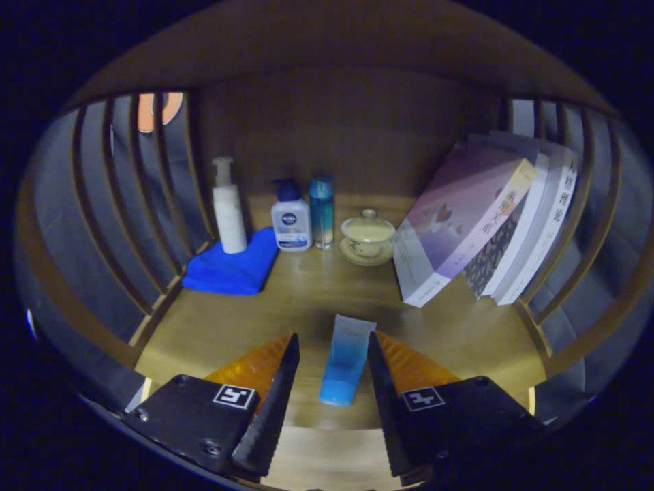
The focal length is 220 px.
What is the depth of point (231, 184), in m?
0.31
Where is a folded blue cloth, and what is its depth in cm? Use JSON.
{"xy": [233, 268], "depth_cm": 29.3}
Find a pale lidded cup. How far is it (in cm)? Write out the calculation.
Location: (366, 236)
Edge pixels: (343, 235), (391, 239)
Span in pixels = √((391 - 343)² + (239 - 235)²) = 48 px
Physical span ≈ 7.1 cm
Distance from the camera = focal length · physical span / span in pixels = 220 · 7.1 / 48 = 32.5 cm
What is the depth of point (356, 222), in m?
0.33
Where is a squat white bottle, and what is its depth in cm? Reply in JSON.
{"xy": [290, 217], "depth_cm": 32.5}
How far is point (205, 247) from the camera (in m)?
0.34
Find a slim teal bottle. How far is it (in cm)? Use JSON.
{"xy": [321, 211], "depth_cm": 33.6}
